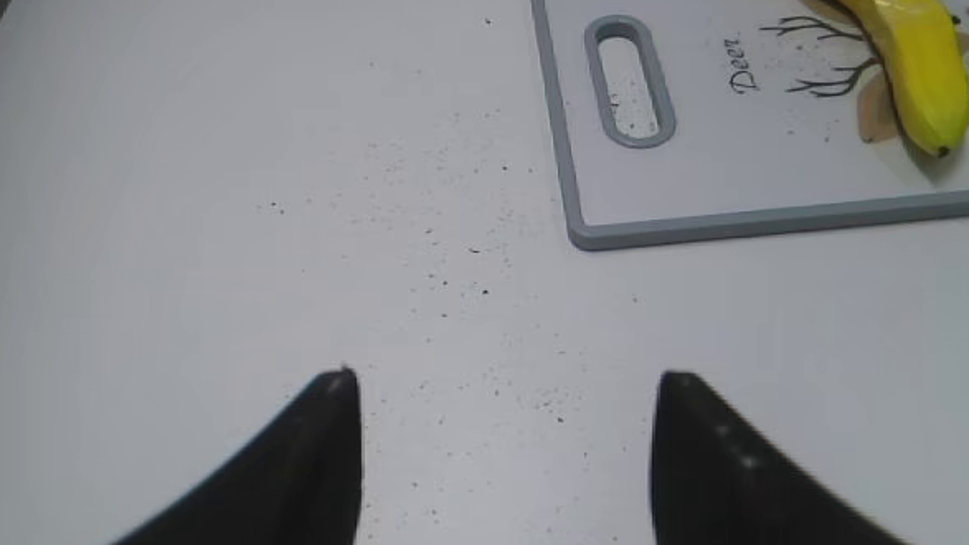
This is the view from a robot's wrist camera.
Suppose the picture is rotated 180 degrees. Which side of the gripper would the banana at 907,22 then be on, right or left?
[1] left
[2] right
[1]
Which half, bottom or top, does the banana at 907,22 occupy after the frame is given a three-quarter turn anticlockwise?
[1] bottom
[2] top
[1]
